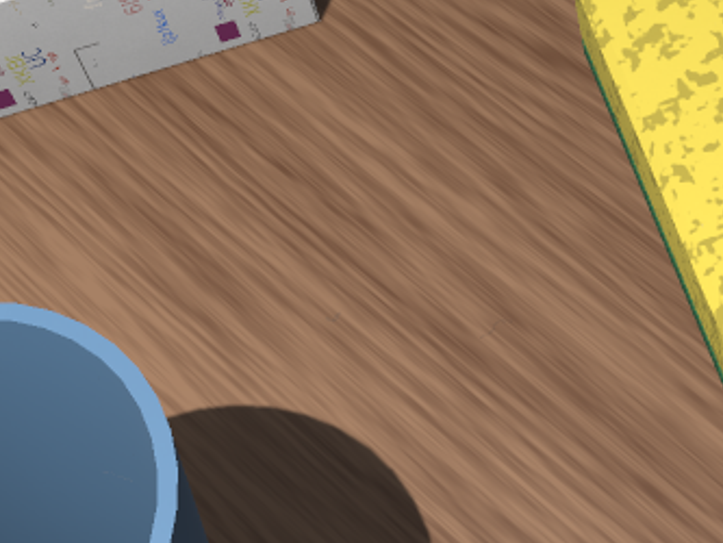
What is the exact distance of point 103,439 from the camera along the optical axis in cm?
36.8

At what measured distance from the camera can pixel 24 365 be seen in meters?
0.356

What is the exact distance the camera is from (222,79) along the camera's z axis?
0.487 meters

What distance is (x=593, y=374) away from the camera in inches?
17.15

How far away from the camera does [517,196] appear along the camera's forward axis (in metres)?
0.458
